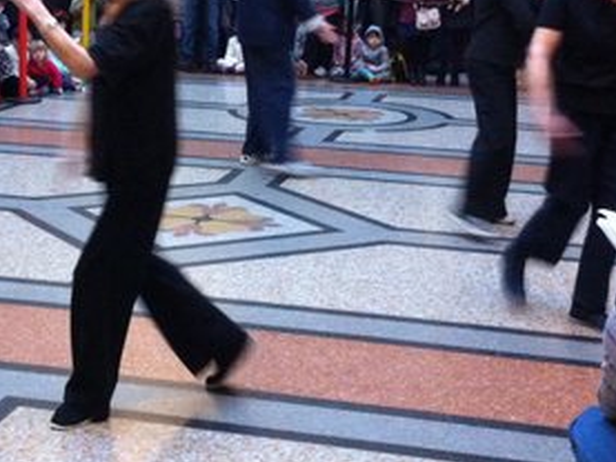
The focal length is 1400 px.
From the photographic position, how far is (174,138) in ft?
12.2

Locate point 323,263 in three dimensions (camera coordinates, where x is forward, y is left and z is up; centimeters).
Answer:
(580, -6, -13)

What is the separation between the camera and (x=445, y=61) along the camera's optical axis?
12851 millimetres

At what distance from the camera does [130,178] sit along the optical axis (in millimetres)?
3637

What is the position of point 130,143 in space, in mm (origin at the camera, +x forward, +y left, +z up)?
(3622, 463, 229)

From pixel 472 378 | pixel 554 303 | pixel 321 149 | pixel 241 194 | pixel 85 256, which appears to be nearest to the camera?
pixel 85 256

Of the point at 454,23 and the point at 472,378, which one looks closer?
the point at 472,378

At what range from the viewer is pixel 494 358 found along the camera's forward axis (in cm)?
460

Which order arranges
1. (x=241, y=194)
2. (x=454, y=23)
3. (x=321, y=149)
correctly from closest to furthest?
(x=241, y=194), (x=321, y=149), (x=454, y=23)

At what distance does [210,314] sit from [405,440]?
67 centimetres

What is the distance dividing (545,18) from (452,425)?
1.68 metres

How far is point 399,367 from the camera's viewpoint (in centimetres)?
444

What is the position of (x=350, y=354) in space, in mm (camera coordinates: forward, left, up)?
(4563, -137, -402)

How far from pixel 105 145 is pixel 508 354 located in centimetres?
170

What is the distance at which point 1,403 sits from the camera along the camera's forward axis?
13.0 ft

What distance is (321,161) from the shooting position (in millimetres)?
8378

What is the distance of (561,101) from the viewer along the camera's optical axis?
16.2 ft

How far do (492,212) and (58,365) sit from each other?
8.91 feet

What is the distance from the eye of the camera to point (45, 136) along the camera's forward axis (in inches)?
352

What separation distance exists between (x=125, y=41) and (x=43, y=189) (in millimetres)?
3812

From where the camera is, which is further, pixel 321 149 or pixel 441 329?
pixel 321 149

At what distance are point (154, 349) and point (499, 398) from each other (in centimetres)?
113
